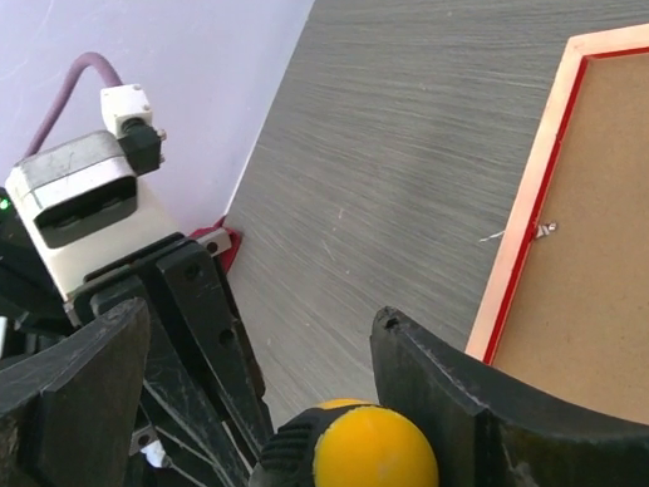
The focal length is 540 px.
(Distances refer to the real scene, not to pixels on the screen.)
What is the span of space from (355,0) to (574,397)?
0.511m

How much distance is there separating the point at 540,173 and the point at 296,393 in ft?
1.016

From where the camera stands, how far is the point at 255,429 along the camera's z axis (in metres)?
0.222

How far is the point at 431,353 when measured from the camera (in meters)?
0.107

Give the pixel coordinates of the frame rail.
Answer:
(527,195)

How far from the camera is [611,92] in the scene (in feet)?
1.212

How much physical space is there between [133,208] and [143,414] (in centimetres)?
9.7

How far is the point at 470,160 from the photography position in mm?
456

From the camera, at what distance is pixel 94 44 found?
68.2 centimetres

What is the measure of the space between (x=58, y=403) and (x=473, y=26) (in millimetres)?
495

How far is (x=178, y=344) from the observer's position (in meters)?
0.235

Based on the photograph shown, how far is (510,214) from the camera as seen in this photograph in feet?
1.299

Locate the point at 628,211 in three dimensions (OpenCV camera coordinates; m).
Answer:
(0.178, -0.019, 0.339)

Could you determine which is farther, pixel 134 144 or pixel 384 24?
pixel 384 24

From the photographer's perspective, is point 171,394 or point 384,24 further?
point 384,24

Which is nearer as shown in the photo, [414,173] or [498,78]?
[498,78]

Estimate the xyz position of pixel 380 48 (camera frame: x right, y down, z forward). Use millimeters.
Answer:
(59, -209, 592)

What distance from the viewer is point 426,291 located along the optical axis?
0.454 m
